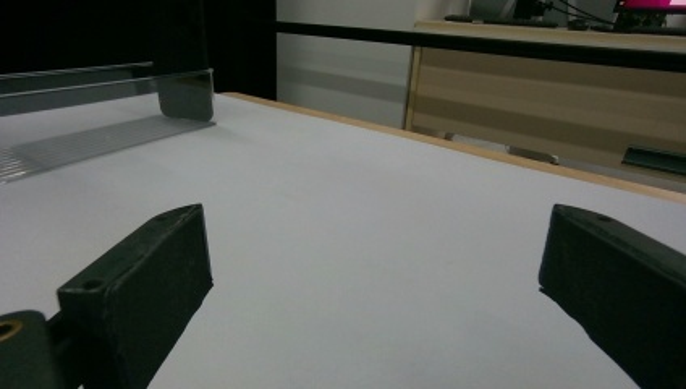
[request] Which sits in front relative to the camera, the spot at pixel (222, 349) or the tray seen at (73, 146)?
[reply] The spot at pixel (222, 349), by the look of it.
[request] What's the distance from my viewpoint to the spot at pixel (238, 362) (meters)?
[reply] 0.166 m.
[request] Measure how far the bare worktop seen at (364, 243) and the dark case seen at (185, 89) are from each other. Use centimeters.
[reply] approx 32.3 cm
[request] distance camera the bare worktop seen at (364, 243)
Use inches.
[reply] 10.0 in.
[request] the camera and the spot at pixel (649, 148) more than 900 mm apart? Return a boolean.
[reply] True
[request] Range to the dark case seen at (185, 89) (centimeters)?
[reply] The camera is 43.5 cm from the dark case seen at (185, 89).
